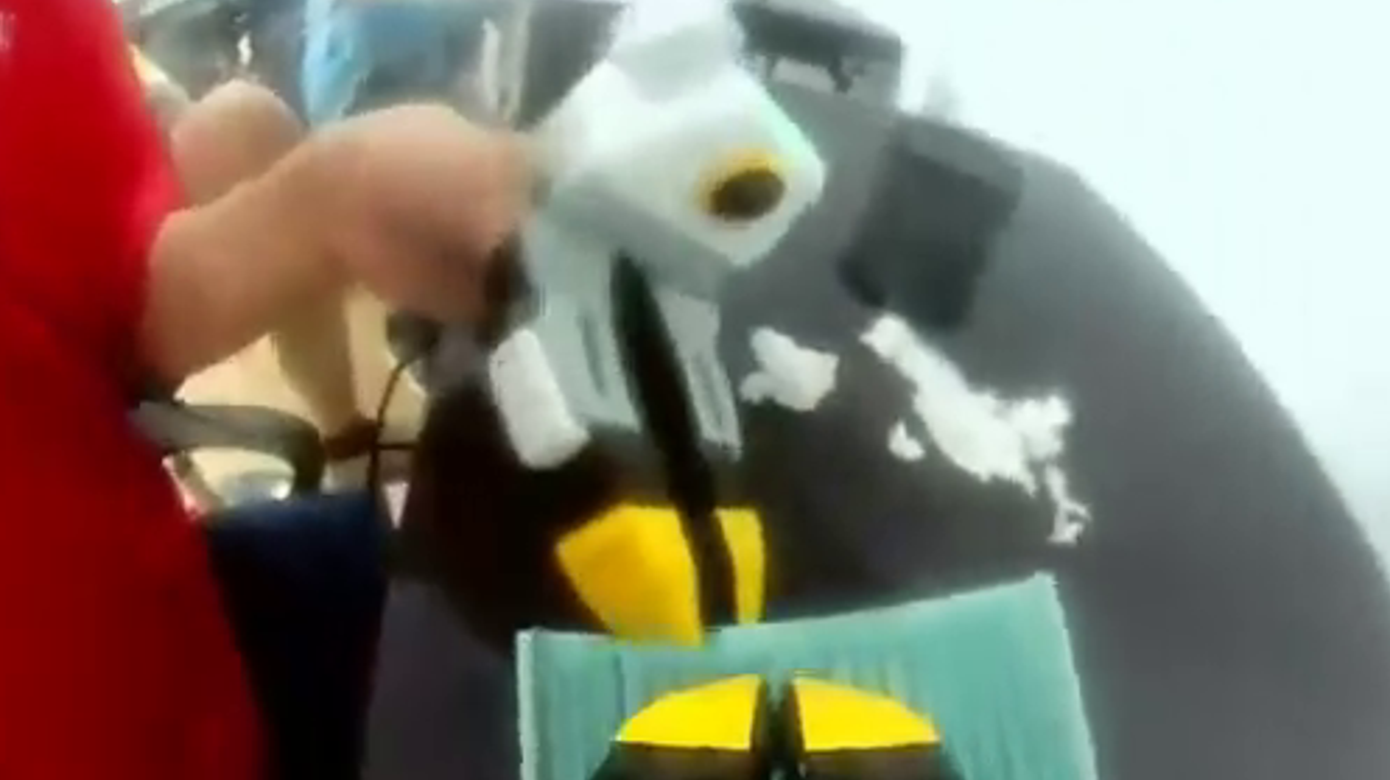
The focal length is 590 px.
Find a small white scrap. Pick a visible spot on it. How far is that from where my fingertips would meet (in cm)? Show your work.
Where the fingertips would meet: at (820, 651), depth ≈ 12.8 cm
Small white scrap: at (795, 376), depth ≈ 26.1 cm
Forward = object depth − fingertip depth = 26.1 − 12.8 = 13.3 cm
Right of the fingertips ≈ 0.0 cm
Down from the fingertips ≈ -7.0 cm
Straight-line distance = √(forward² + right² + down²) = √(13.3² + 0.0² + (-7.0)²) = 15.0 cm
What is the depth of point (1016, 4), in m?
0.834
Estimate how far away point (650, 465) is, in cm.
14.9
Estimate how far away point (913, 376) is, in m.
0.305
